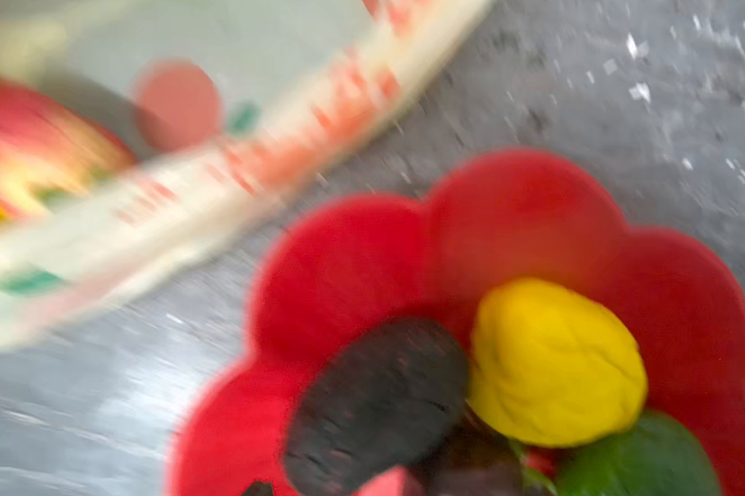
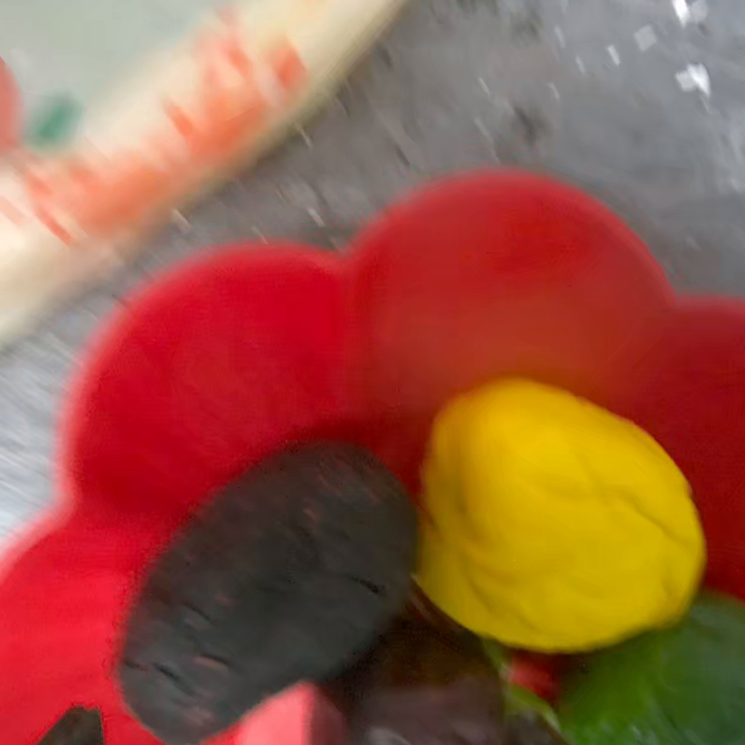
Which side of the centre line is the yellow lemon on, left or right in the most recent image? right
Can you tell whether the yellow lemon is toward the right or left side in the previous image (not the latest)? right
